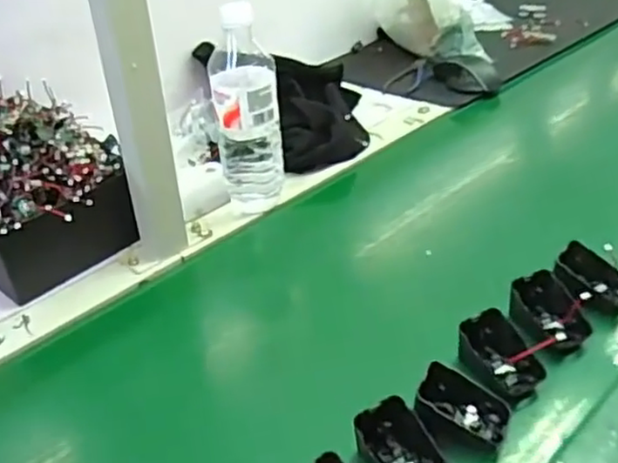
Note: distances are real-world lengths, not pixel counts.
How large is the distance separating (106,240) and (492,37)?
0.83 meters

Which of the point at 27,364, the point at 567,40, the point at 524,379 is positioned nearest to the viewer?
the point at 524,379

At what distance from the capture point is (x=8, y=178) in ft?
2.06

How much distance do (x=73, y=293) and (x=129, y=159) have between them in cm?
14.7

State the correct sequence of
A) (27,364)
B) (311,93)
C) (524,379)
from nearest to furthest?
1. (524,379)
2. (27,364)
3. (311,93)

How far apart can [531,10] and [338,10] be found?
447mm

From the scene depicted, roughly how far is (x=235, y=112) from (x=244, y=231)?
0.14 m

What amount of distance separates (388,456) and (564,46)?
3.038 ft

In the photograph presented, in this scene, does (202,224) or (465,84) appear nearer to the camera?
(202,224)

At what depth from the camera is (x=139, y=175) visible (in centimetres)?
63.5

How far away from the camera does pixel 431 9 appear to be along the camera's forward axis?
1.10 metres

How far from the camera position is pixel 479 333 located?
0.54m

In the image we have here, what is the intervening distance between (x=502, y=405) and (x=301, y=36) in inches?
30.40

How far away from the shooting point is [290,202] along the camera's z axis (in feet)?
2.63

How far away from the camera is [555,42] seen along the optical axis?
1.16 metres

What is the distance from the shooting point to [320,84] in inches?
37.16

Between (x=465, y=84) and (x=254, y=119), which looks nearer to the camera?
(x=254, y=119)

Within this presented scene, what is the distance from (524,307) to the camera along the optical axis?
22.49 inches

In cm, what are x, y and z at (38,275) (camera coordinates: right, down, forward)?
(-26.0, 4.2, 61.6)

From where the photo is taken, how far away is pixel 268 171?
74.9cm

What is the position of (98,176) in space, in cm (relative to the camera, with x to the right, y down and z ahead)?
(-21.5, -5.6, 65.6)

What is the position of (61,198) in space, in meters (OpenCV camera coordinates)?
(-0.245, -0.032, 0.635)

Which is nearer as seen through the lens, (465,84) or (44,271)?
(44,271)
